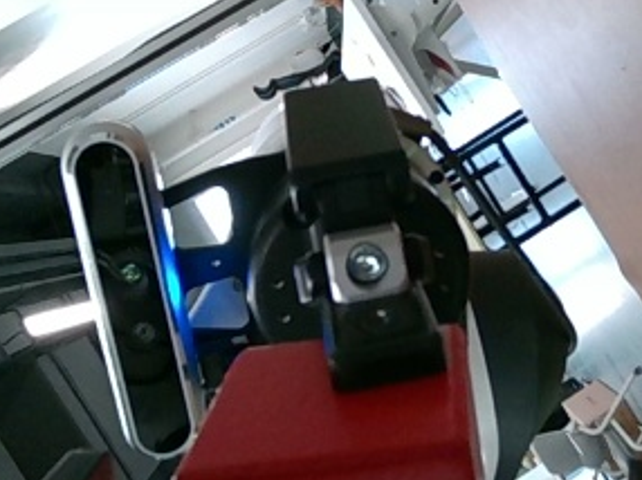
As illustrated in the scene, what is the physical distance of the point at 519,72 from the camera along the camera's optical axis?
119.1 cm

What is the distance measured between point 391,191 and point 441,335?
0.134ft

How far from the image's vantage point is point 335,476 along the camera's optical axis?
0.122 metres

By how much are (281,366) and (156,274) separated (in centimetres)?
11.6

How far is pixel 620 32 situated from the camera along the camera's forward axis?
78.7 cm

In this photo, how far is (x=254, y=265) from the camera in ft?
0.851

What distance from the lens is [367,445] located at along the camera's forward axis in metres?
0.124

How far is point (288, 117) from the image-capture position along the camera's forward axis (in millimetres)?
197

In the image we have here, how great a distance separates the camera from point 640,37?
75.1cm

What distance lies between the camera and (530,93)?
1.200m

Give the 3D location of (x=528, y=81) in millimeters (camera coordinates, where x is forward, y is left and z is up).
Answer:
(1165, -287, 219)

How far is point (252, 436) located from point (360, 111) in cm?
8.9

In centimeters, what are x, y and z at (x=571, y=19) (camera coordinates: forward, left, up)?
(88.7, -26.6, 23.6)

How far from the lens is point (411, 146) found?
0.286 m

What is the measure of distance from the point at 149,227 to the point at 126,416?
0.057 meters

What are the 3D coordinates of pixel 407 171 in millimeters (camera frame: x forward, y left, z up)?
(173, -18, 14)
